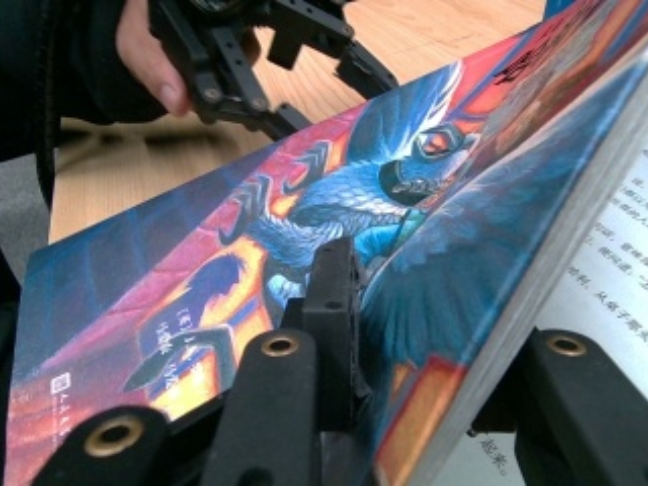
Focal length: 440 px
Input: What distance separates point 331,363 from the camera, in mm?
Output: About 72 millimetres.
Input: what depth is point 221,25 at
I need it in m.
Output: About 0.228 metres.
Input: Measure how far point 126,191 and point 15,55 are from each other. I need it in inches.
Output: About 4.2 inches.
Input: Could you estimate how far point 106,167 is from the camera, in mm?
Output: About 334 millimetres.
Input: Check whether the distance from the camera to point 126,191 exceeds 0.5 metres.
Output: No.
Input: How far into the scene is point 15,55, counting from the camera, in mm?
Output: About 296 millimetres.
